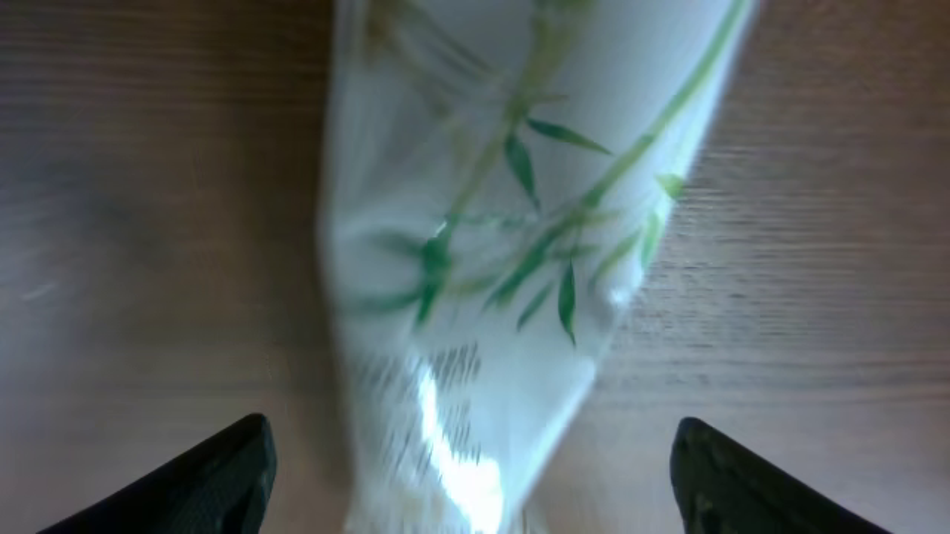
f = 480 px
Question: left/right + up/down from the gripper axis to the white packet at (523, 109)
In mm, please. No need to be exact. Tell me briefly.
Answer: It's 12 millimetres to the right and 58 millimetres up.

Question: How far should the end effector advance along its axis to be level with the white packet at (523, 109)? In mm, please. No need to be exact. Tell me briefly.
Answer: 40 millimetres in the pointing direction.

